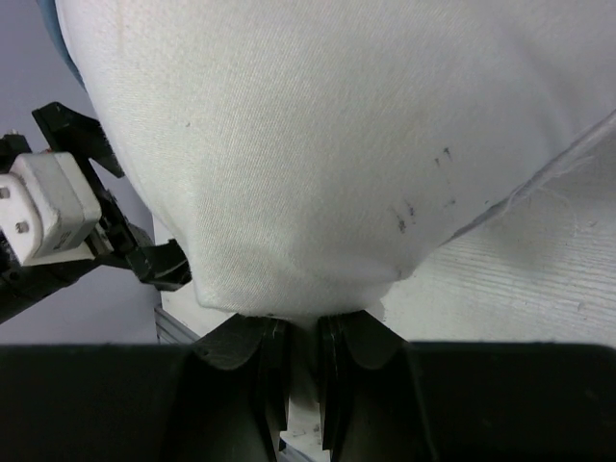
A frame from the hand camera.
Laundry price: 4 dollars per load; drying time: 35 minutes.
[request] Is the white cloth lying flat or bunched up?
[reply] It is bunched up and draped towards the gripper.
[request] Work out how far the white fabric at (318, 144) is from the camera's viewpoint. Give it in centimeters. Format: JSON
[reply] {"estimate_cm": 10.4}
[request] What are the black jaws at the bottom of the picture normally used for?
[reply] Gripping and picking things up
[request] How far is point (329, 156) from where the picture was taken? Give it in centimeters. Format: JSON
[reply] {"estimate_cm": 10.5}
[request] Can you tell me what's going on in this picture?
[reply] A black gripper is at a piece of white cloth with a few dark marks, above a pale surface, with another dark robotic-looking device with a white part at the left.
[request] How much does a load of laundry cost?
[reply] 4 dollars
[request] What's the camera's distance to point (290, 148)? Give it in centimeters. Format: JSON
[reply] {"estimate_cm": 10.3}
